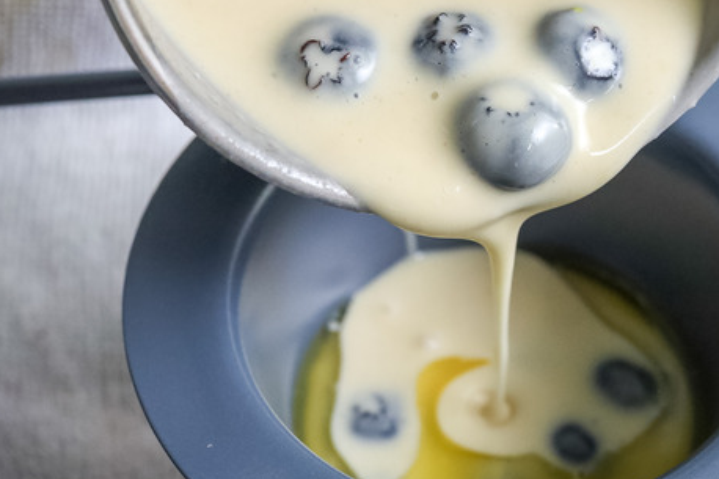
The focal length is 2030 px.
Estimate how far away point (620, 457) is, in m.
0.290
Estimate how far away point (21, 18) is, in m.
0.355
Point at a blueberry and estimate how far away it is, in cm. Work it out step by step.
Position in the image: (512, 135)
Edge pixels: (460, 107), (562, 162)
Apparent size = √((562 − 460)² + (162 − 107)²) = 116 px
Physical size ≈ 1.5 cm
Distance from the camera = focal length × physical size ÷ apparent size = 2030 × 1.5 ÷ 116 = 26.2 cm
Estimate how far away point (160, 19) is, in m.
0.256
